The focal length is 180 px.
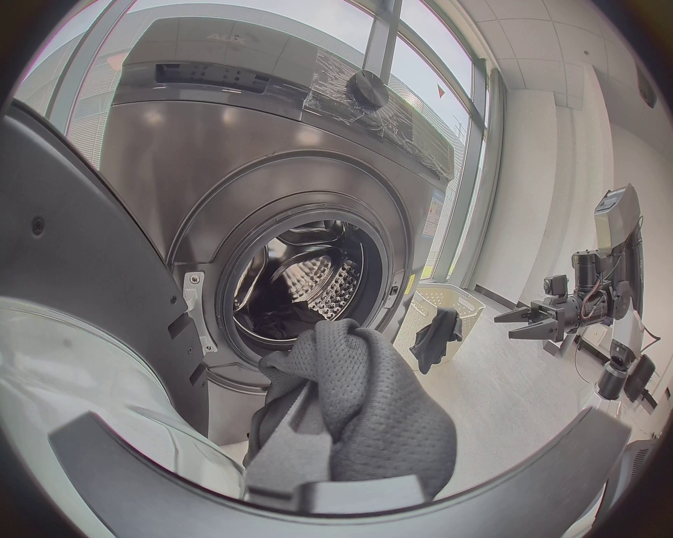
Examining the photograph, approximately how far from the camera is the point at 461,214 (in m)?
1.670

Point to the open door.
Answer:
[85,266]

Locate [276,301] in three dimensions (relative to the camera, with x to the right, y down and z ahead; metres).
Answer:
(-0.202, 0.108, 0.602)

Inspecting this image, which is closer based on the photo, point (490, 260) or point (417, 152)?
point (417, 152)

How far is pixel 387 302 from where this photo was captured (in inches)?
16.64

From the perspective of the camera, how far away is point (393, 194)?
0.951 ft

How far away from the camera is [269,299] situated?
1.911 ft

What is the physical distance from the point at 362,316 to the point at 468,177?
205.3 centimetres

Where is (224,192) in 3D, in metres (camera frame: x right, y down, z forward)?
(-0.118, -0.081, 0.166)

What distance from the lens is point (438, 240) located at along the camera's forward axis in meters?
1.706

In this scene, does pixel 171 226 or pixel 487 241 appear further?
pixel 487 241

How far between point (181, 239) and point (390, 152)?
302 millimetres

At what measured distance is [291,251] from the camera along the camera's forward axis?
1.775ft

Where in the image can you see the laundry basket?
(448, 307)

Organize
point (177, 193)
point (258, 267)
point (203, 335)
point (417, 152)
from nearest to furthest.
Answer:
1. point (177, 193)
2. point (203, 335)
3. point (417, 152)
4. point (258, 267)

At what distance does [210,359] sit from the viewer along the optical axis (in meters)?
0.233

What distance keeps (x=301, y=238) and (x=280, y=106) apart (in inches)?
16.01

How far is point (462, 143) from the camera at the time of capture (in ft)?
4.545

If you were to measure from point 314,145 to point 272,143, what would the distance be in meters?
0.050
